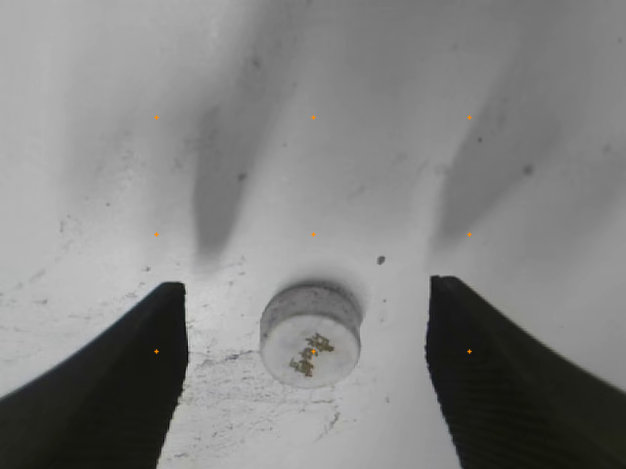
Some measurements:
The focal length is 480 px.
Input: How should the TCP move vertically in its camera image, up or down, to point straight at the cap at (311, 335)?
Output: I'd say down.
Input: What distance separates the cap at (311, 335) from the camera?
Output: 13cm.
